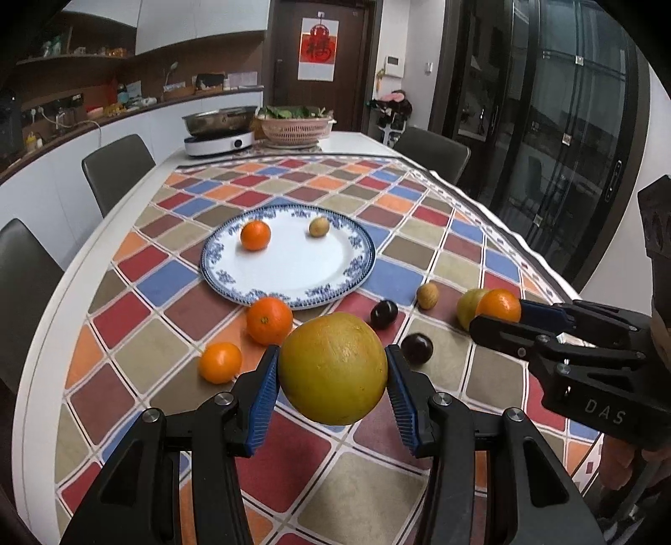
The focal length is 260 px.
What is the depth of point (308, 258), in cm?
31.5
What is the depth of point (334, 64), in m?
1.714
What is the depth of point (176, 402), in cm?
16.8
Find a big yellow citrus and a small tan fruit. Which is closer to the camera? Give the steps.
Big yellow citrus: pixel (333, 369), depth ≈ 8.9 cm
Small tan fruit: pixel (319, 227), depth ≈ 34.0 cm
Compare the depths: 8.9 < 34.0
Closer: big yellow citrus
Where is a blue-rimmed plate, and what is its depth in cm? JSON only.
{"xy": [289, 289], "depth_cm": 26.8}
